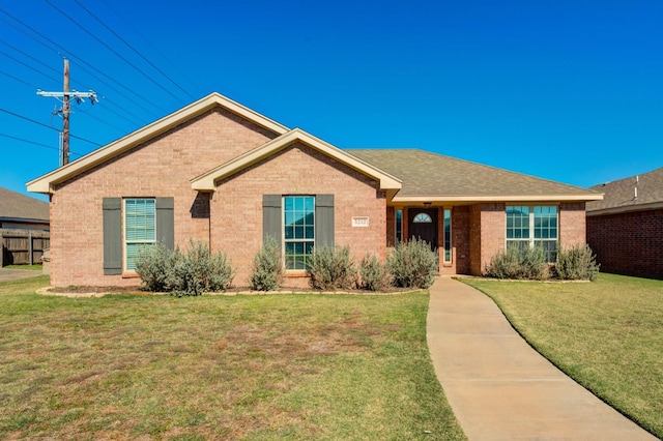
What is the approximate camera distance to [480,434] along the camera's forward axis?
3266 mm

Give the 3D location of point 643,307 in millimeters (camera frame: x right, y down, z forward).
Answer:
(6846, 1919, 8547)

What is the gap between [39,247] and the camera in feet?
79.3

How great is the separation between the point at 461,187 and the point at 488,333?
29.4ft

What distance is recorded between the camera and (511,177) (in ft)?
51.8

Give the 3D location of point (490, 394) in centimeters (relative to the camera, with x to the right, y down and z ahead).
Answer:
(167, 184, 411)

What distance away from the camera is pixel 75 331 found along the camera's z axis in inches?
261

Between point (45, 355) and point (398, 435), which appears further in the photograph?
point (45, 355)

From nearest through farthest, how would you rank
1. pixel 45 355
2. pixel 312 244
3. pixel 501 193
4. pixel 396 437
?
pixel 396 437
pixel 45 355
pixel 312 244
pixel 501 193

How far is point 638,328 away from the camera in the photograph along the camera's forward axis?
668cm

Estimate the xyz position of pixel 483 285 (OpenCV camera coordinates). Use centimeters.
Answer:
(471, 201, 1210)

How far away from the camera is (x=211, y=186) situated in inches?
439

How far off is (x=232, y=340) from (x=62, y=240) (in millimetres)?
9022

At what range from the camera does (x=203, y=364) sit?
491cm

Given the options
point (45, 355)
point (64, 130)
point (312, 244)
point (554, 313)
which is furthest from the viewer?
point (64, 130)

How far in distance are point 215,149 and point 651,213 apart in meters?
16.5

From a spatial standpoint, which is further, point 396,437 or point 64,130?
point 64,130

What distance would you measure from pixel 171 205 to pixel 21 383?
818cm

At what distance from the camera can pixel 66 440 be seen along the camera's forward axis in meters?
3.17

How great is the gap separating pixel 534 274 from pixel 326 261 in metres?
7.82

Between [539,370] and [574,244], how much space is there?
11.2 meters

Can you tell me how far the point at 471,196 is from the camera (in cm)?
1389

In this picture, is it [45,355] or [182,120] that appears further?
[182,120]
